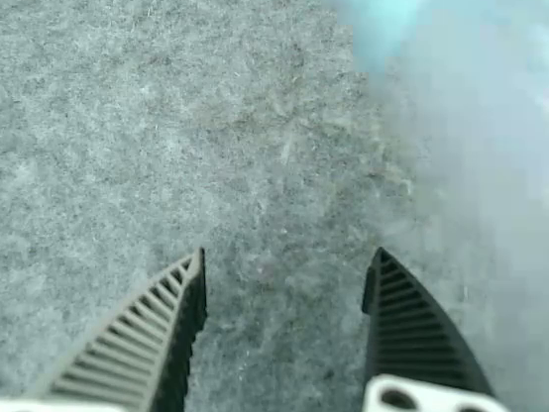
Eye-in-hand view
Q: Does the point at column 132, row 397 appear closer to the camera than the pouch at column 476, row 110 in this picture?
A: yep
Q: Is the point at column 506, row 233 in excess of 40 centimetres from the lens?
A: nope
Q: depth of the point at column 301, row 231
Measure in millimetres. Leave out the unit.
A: 175
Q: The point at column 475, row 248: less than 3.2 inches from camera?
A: nope
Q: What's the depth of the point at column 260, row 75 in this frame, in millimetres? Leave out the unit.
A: 202
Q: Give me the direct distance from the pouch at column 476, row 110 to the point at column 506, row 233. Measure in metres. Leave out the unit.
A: 0.058
